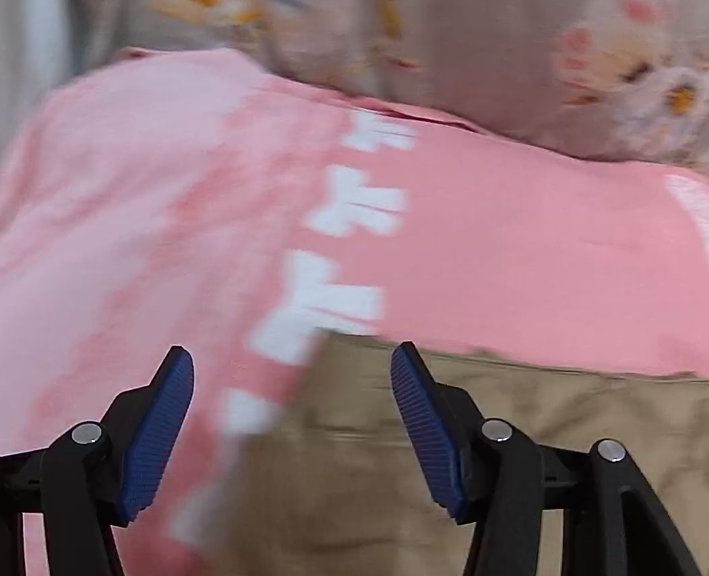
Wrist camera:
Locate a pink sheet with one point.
527,236
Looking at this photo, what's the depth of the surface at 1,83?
Looks like 12.0 inches.
